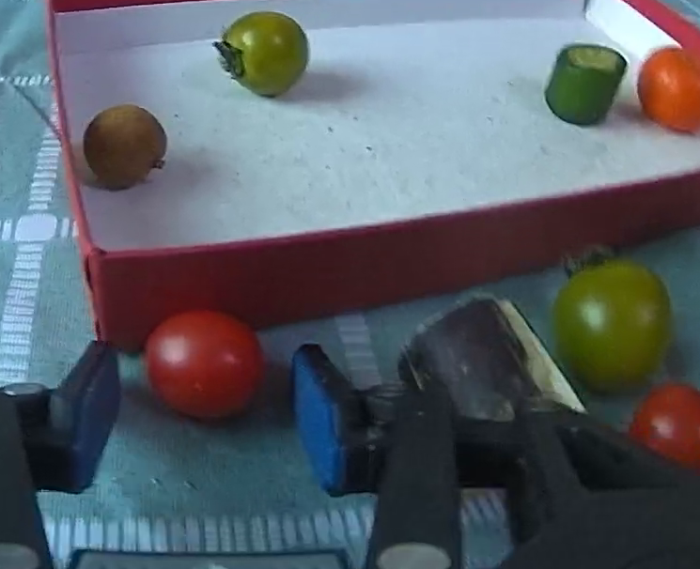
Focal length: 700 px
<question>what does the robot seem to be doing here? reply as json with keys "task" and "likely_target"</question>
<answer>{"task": "picking up produce, probably to put it in the box", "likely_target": "the red tomato between the gripper fingers"}</answer>
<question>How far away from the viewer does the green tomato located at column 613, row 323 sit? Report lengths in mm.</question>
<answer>172 mm</answer>
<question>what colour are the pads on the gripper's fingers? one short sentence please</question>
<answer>the gripper's finger pads are blue.</answer>
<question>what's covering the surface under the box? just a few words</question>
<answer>a green and white patterned cloth</answer>
